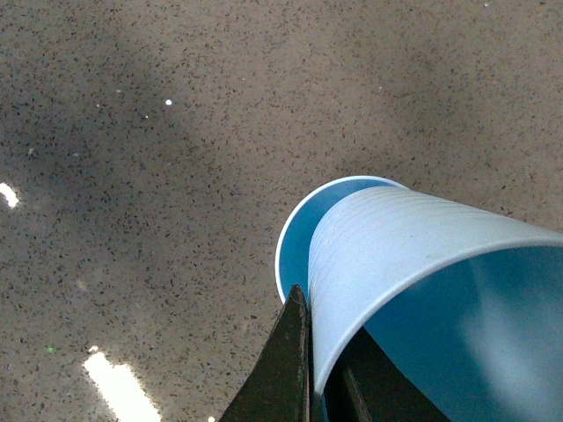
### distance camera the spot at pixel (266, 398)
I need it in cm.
6.0 cm

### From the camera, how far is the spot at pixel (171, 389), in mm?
210 mm

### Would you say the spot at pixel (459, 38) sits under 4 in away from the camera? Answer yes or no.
no

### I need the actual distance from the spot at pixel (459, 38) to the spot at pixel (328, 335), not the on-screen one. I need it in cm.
26.3 cm

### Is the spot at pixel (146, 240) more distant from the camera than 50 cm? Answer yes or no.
no

